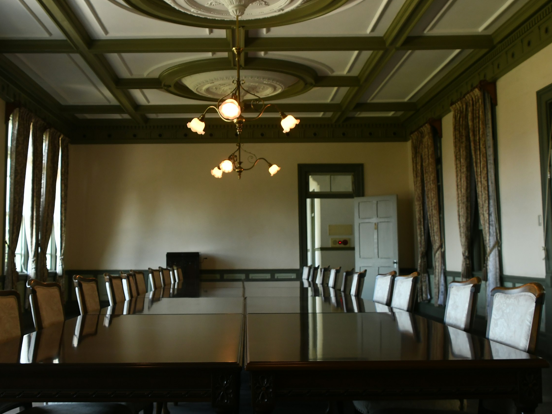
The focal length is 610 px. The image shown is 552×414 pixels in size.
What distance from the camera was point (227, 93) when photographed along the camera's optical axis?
28.0 feet

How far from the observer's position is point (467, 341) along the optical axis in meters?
2.32

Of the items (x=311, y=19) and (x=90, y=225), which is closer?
(x=311, y=19)

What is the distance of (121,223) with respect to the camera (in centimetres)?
1071

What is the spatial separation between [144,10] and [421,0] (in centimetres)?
254

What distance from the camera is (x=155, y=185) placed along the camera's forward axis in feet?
35.4

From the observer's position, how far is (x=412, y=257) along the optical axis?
11.0 metres

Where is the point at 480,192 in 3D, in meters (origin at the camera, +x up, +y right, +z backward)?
(0.18, 2.48, -7.58)

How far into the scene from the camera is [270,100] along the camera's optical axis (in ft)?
30.4

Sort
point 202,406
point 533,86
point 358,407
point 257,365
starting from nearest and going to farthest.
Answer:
point 257,365, point 358,407, point 202,406, point 533,86

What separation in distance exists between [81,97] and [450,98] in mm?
5447

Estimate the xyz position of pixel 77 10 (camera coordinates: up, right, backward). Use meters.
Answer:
(1.91, -1.94, -5.75)

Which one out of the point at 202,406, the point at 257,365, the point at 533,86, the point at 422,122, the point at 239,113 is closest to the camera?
the point at 257,365

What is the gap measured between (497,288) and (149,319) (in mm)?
1672

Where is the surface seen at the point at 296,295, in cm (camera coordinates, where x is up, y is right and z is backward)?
(-72, 16, -507)

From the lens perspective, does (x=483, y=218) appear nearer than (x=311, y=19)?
No

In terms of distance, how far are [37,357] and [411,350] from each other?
124 cm

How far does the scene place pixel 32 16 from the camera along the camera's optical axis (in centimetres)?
586

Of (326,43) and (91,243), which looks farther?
(91,243)

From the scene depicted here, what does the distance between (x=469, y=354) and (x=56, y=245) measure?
8865 mm

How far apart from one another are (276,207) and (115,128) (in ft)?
10.6

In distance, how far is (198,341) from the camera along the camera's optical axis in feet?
7.51

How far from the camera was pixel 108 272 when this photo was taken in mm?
10516
